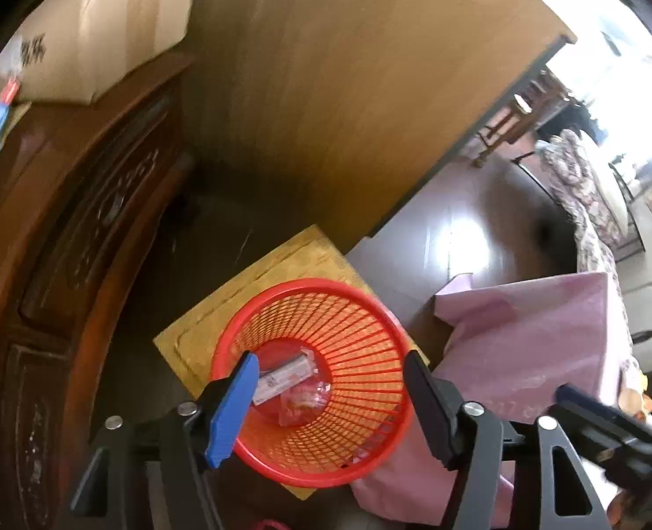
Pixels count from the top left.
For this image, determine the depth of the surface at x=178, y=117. 0.323 m
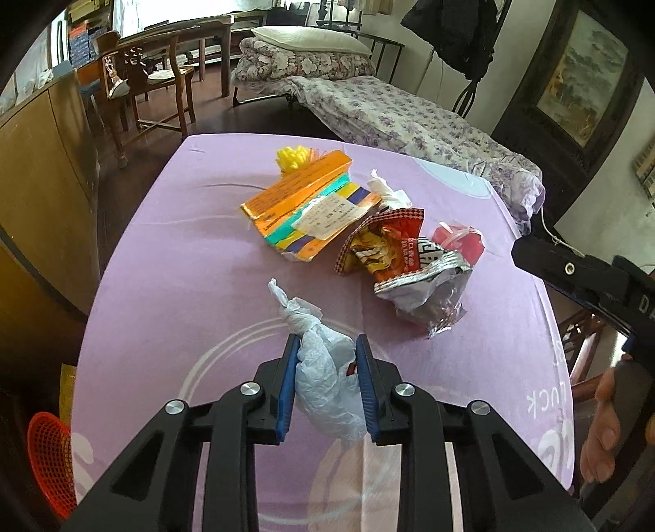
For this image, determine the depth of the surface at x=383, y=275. 0.166 m
